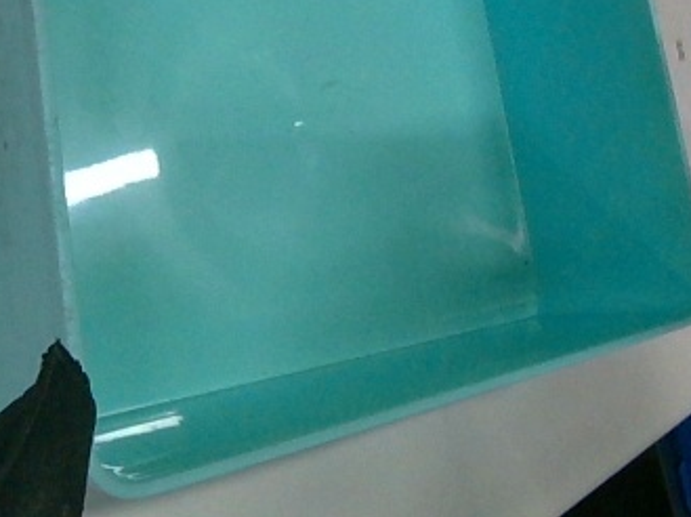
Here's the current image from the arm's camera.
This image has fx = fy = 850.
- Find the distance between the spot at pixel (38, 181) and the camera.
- about 8.2in
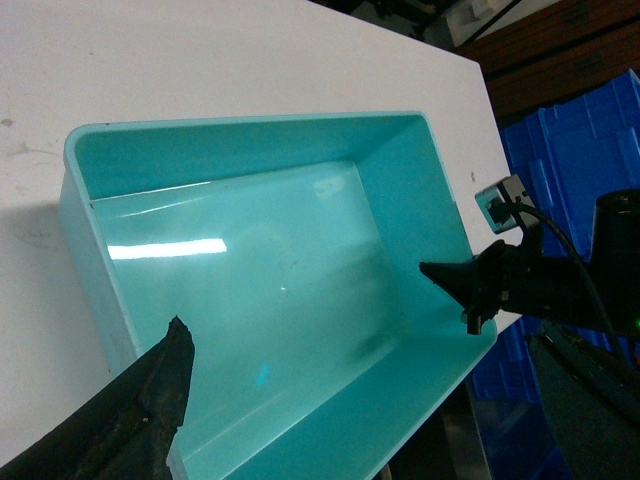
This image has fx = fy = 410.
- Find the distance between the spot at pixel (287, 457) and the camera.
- about 11.5in
